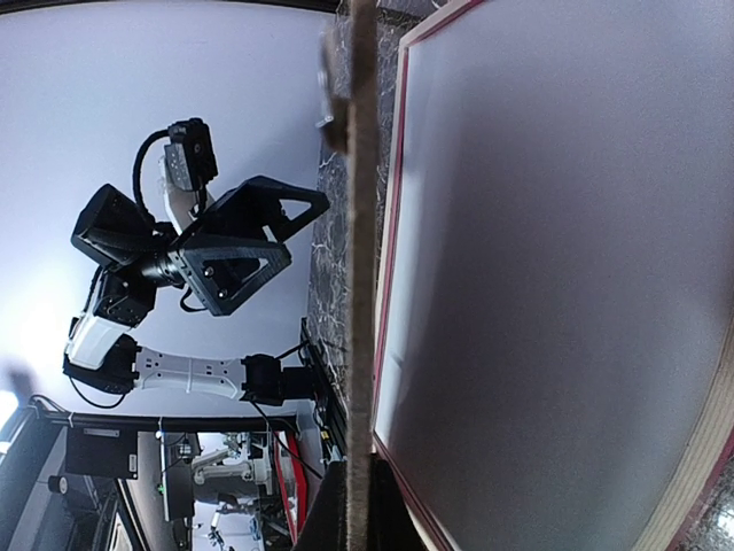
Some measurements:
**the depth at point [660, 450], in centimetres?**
12.2

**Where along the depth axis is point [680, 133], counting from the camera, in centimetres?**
11.7

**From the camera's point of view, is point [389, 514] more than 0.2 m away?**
no

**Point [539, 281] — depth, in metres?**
0.207

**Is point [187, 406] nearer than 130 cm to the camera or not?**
yes

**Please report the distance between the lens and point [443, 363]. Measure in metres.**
0.307

